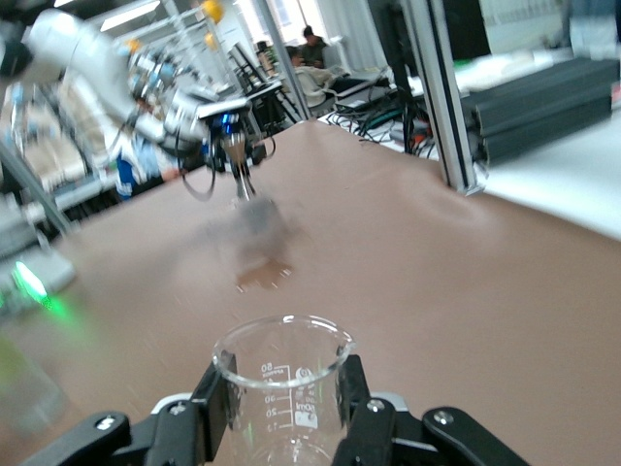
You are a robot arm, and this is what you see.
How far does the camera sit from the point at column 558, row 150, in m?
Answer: 0.68 metres
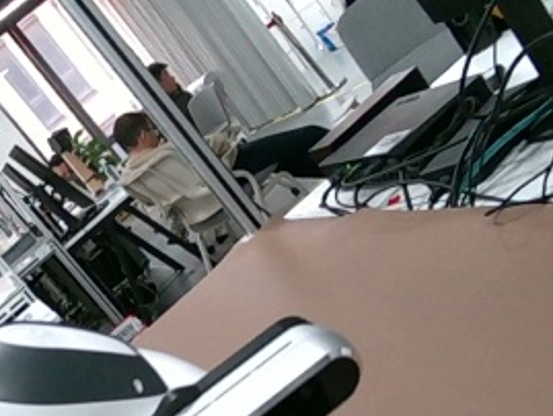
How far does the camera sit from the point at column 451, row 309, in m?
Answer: 0.73 metres
